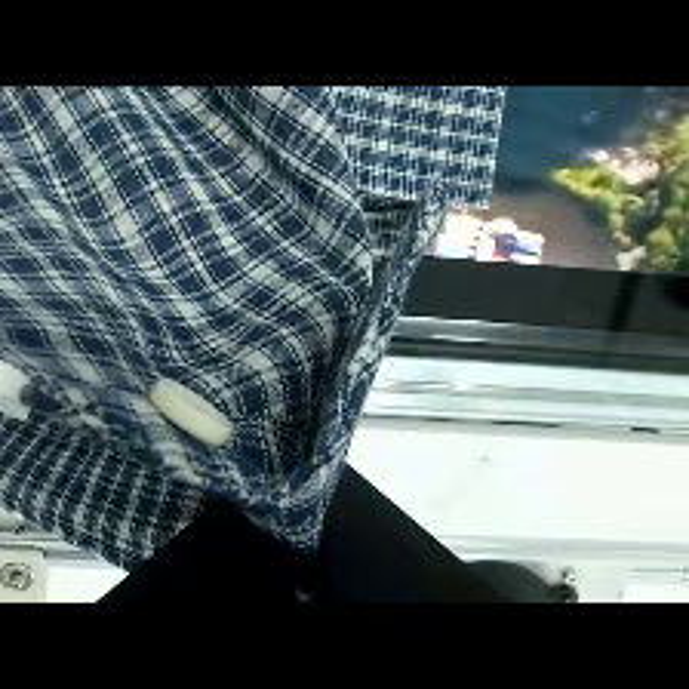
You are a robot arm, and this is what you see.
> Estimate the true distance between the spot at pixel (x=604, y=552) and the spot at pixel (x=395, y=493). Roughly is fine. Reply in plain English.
Around 146mm, point to point.
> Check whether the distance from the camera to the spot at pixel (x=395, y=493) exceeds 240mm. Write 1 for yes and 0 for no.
1
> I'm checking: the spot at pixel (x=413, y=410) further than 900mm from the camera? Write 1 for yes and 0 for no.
0
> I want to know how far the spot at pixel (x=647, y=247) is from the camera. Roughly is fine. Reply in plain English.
Its depth is about 401mm.
